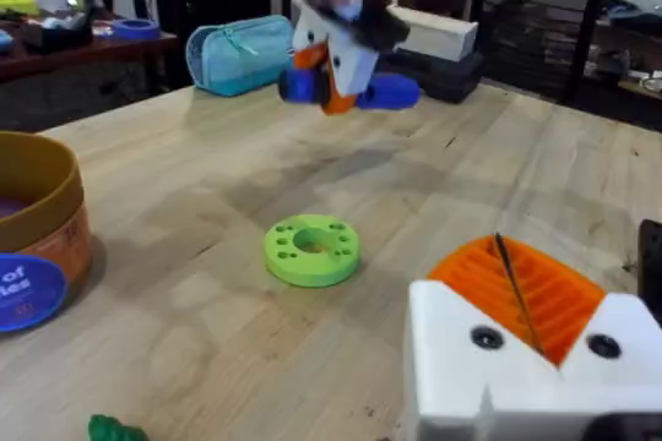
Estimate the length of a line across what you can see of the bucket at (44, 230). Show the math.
Actual size ≈ 14.1 cm
Edges: (45, 137), (45, 319)
Size in pixels = 319 - 137 = 182 px
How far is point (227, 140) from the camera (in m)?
0.609
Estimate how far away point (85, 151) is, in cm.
53.7
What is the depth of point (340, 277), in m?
0.406
